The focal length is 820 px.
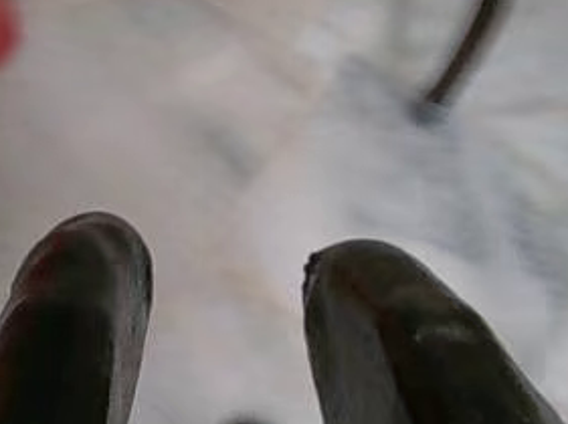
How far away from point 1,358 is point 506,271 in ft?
2.158

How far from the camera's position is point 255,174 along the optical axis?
673 mm

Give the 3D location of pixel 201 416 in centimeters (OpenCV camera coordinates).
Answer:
(-6.6, 16.1, 63.7)

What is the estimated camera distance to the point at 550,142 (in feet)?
2.339

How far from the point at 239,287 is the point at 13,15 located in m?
0.288

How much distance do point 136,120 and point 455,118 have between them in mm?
264

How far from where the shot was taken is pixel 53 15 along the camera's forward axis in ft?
2.196

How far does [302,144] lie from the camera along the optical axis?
0.682 metres

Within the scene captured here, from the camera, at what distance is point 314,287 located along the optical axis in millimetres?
100

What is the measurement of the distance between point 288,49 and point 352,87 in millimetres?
62

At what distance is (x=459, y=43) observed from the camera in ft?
2.038

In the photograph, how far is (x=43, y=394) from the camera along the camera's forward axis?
0.060 m

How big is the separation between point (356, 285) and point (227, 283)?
574mm

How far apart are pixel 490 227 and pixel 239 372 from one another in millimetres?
235

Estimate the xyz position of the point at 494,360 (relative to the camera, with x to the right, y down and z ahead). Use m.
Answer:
(0.017, 0.012, 0.071)

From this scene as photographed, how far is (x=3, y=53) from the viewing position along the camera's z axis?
0.646 m

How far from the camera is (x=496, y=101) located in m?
0.711

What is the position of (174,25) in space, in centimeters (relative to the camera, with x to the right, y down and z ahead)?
(-9.3, -15.7, 68.3)
